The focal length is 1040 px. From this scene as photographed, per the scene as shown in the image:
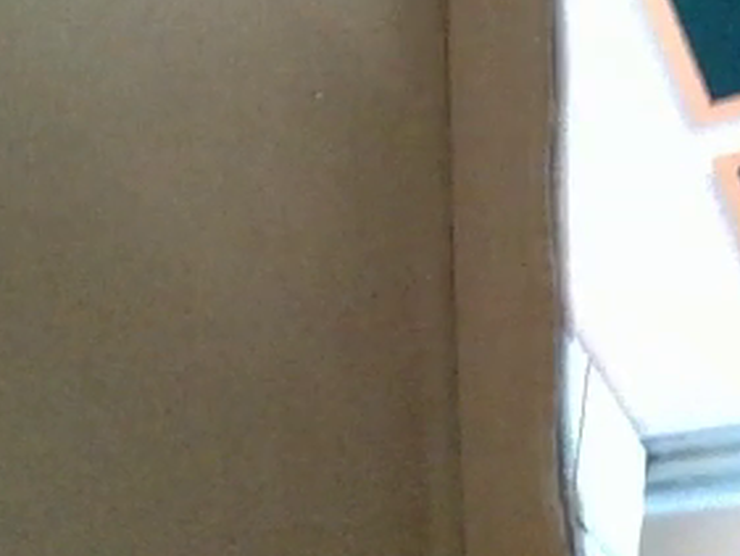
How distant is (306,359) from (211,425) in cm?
1.4

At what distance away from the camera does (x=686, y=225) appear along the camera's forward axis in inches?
21.93

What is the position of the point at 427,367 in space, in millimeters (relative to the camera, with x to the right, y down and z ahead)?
(7, 10, 115)

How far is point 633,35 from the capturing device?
479 mm

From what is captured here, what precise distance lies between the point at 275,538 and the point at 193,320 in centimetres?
2.8

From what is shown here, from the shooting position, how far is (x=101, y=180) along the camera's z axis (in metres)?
0.137

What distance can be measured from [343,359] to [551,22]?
49mm

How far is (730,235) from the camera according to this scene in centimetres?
55.5

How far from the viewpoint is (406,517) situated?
0.112 m

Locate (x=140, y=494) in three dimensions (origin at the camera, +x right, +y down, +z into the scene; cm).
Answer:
(-2.6, 2.5, 12.4)

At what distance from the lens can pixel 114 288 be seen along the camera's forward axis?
0.433 feet

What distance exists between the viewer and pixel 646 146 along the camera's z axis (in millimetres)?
524

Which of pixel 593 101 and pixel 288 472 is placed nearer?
pixel 288 472

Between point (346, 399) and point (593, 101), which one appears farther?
point (593, 101)

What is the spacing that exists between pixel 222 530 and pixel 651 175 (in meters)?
0.456

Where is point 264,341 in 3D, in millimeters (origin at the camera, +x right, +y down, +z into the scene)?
(-12, 7, 123)

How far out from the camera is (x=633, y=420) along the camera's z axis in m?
0.692

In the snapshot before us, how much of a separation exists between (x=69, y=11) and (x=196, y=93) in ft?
0.081

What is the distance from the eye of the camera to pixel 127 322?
0.130 m

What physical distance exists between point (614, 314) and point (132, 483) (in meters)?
0.525
